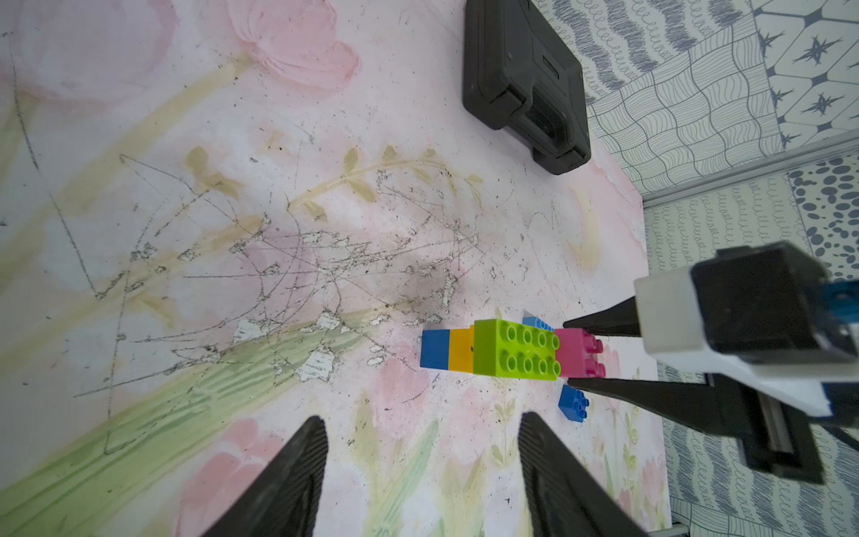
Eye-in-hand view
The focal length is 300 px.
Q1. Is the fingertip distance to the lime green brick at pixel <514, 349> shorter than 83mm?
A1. No

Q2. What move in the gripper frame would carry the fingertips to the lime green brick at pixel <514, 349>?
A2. 57mm right / 42mm down / 82mm forward

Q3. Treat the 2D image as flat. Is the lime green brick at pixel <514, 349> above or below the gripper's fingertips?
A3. Above

